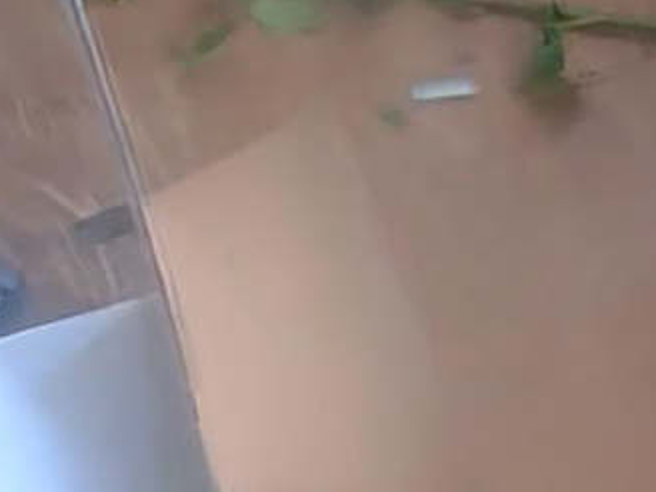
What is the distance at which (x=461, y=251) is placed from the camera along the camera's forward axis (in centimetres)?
63.9

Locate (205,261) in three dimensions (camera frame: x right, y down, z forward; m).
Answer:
(-0.044, 0.005, 0.435)

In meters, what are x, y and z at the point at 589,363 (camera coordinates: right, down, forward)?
(0.134, 0.059, 0.610)

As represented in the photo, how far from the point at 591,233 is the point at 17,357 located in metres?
0.307

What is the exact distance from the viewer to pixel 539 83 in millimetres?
682

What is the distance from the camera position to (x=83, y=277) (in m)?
0.635

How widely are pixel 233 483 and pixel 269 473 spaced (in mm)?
12

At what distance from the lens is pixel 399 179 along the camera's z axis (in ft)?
2.184

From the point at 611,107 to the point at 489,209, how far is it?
4.02 inches

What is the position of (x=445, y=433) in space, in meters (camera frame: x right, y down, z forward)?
(0.039, 0.061, 0.399)

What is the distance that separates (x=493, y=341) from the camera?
0.607 metres

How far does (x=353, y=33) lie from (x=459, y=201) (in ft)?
0.407

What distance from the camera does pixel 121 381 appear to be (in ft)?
1.702

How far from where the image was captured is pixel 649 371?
613mm

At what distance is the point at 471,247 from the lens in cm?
64.1

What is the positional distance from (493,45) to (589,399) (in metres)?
0.222

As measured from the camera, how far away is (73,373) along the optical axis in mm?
518
